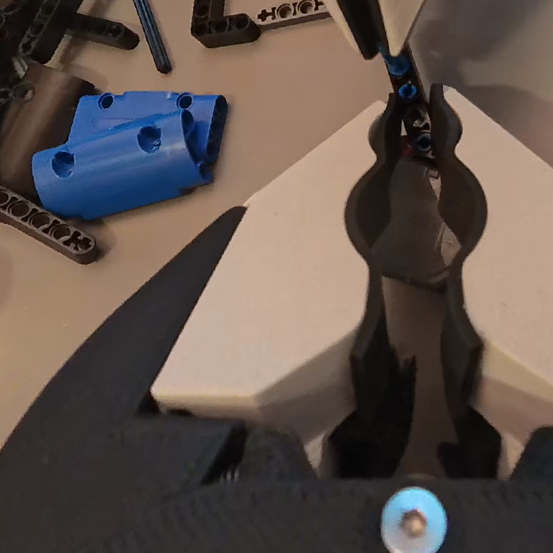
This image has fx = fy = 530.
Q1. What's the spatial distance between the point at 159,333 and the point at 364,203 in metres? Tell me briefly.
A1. Looks like 0.039 m.

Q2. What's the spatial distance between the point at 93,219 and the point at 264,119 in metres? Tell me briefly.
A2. Looks like 0.068 m.

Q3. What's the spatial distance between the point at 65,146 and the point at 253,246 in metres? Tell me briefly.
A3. Looks like 0.130 m.

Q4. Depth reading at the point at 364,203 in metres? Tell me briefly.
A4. 0.096 m, roughly.

